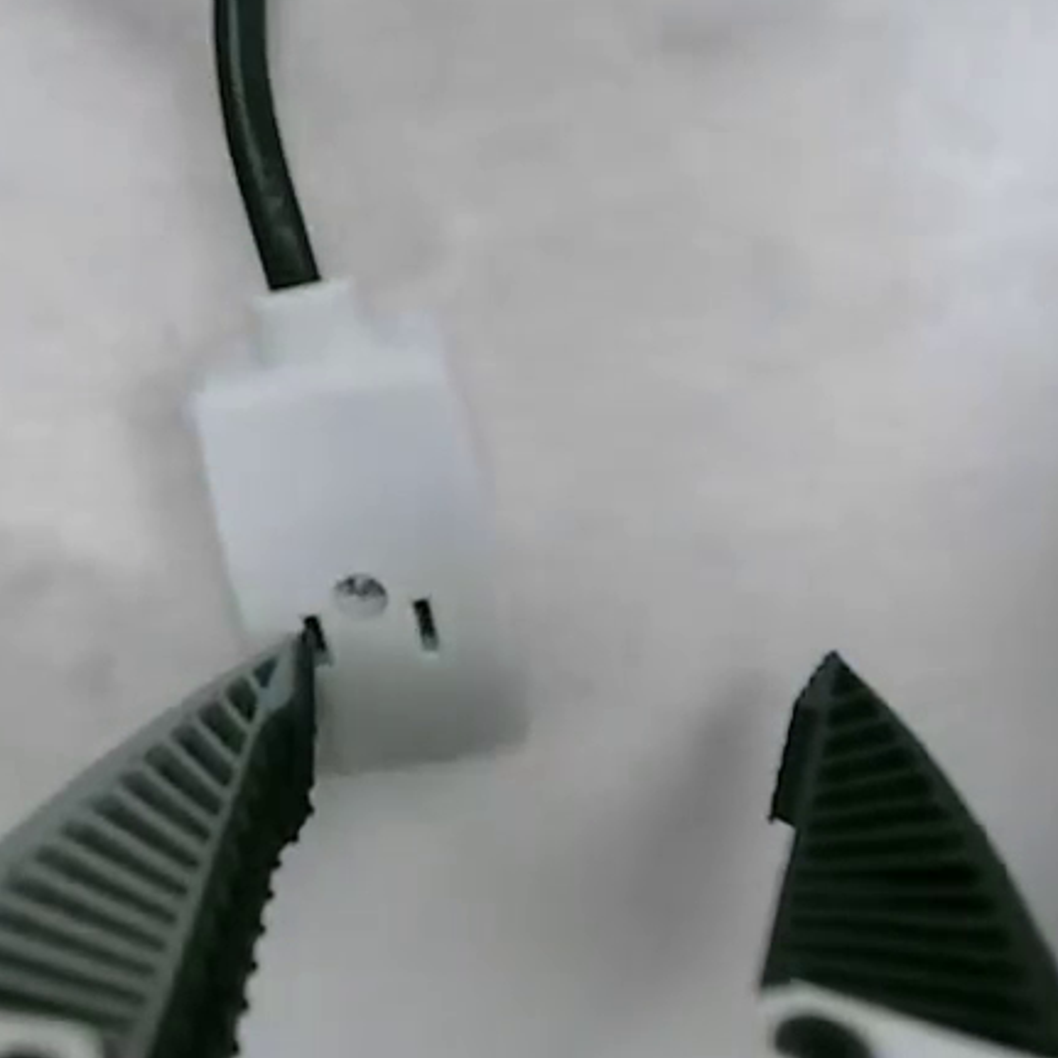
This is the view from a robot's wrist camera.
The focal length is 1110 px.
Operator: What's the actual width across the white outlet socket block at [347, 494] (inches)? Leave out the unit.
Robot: 1.2
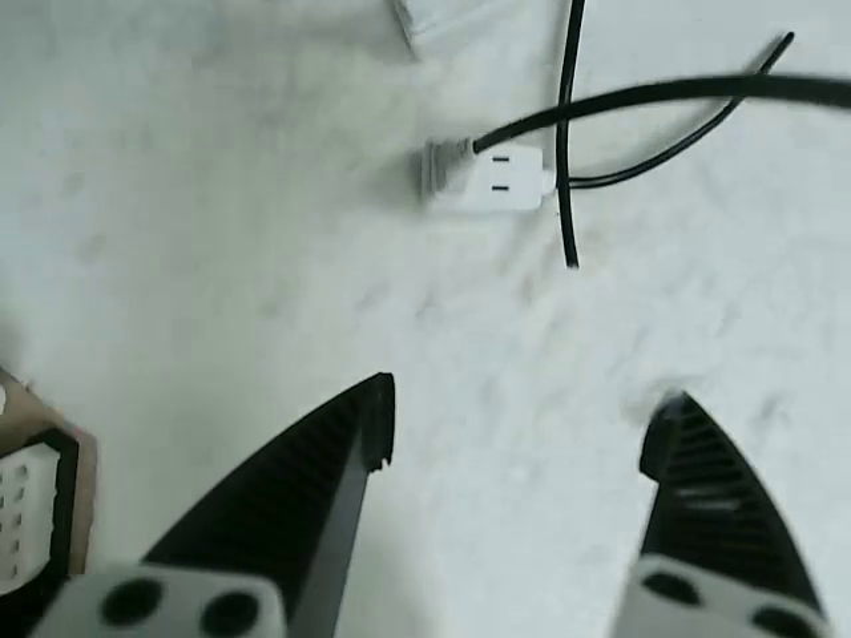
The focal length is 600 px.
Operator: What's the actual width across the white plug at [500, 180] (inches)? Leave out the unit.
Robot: 1.0
